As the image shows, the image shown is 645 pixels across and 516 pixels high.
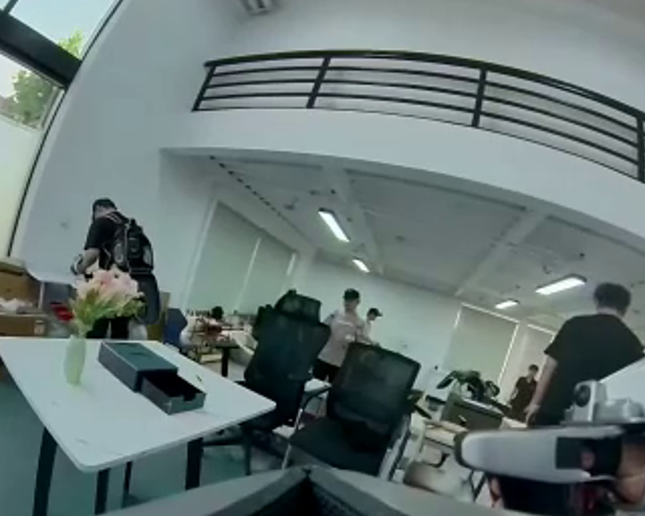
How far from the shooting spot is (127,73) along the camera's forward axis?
2728 mm

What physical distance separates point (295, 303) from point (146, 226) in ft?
7.87

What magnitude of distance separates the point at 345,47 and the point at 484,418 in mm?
4829

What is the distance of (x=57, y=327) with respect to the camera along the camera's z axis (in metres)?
1.85

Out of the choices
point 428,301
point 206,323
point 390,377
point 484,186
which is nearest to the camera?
point 390,377

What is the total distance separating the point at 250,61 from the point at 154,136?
4.673ft

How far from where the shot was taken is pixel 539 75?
231.8 centimetres

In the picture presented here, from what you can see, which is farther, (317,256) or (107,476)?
(317,256)

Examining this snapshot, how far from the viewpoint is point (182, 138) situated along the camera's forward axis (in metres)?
3.23

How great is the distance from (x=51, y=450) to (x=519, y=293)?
5845 millimetres

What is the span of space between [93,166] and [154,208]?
0.91m

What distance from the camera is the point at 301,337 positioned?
6.383ft

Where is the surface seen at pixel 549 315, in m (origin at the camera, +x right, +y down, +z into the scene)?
(3.916, 0.833, 4.543)

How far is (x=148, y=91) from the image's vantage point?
299.9cm

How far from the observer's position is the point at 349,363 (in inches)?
73.11

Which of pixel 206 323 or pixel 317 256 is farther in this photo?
pixel 317 256

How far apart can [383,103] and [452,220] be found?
1648 millimetres

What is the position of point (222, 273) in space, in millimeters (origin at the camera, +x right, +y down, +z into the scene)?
(-1652, 221, 4913)

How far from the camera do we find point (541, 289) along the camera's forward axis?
356.1cm

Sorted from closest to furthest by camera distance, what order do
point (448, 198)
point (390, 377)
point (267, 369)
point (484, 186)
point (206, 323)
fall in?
1. point (390, 377)
2. point (267, 369)
3. point (484, 186)
4. point (448, 198)
5. point (206, 323)

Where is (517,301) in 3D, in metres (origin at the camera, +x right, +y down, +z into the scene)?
(3.314, 0.626, 4.700)

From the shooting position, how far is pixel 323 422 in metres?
1.69
